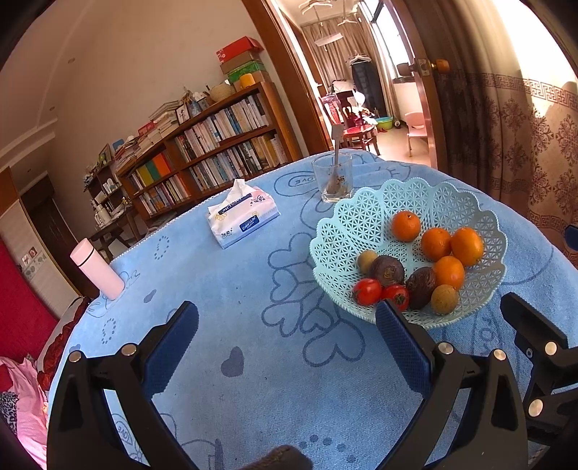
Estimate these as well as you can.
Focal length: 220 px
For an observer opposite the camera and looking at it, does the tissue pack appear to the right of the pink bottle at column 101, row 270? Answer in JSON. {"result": "no"}
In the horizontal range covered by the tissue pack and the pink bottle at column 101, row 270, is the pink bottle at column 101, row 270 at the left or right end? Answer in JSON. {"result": "left"}
